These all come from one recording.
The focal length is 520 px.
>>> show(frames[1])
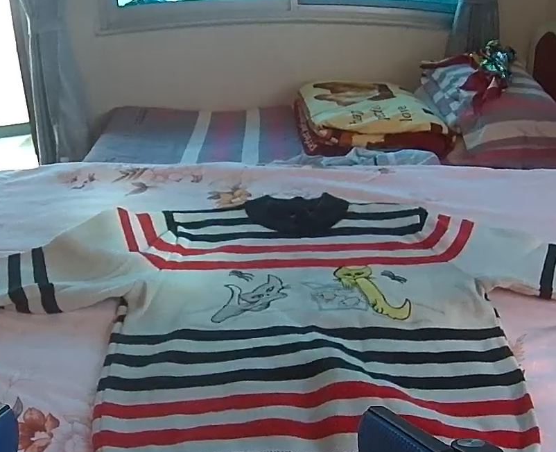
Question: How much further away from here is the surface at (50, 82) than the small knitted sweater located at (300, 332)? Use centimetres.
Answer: 154.6 centimetres.

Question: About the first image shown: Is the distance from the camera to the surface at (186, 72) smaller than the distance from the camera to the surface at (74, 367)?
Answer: No.

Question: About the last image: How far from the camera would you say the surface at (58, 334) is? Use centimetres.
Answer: 53.5 centimetres.

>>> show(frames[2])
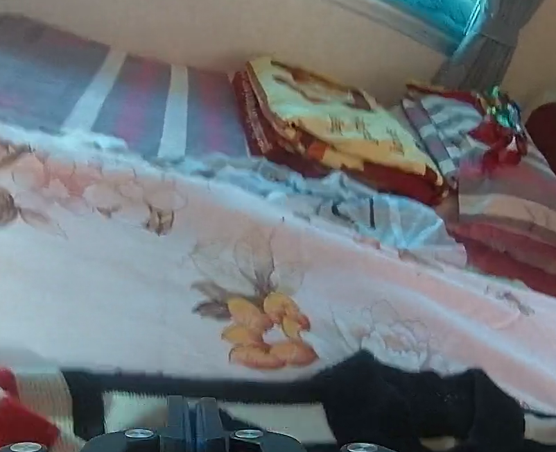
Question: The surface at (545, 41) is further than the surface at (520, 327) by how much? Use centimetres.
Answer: 140.3 centimetres.

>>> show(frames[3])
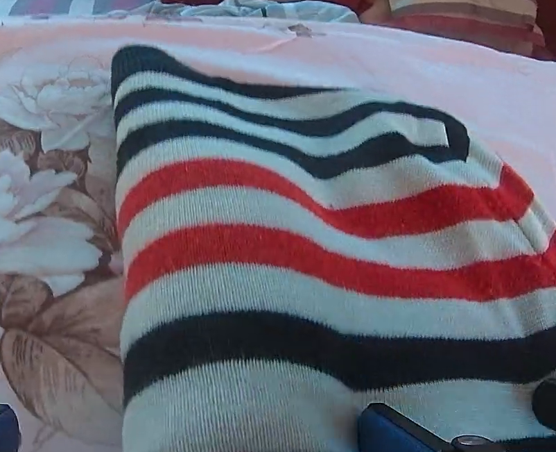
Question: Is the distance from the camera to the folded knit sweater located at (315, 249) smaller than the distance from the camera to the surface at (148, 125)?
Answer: Yes.

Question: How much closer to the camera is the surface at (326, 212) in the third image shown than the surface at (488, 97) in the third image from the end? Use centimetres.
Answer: 144.0 centimetres.

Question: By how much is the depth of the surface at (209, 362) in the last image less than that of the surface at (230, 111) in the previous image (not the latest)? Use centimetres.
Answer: 129.3 centimetres.

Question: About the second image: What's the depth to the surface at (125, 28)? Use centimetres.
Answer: 157.5 centimetres.

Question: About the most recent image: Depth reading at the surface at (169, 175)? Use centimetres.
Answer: 19.1 centimetres.

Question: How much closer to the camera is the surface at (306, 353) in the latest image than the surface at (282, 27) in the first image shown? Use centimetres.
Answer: 202.0 centimetres.

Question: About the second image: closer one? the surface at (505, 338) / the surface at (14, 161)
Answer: The surface at (14, 161).

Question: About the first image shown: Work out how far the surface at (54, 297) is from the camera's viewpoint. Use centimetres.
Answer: 57.1 centimetres.

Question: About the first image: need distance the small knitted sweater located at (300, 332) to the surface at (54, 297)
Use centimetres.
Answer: 29.2 centimetres.

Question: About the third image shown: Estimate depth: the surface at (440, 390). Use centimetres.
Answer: 16.1 centimetres.

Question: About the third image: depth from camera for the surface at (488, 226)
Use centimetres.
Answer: 21.5 centimetres.

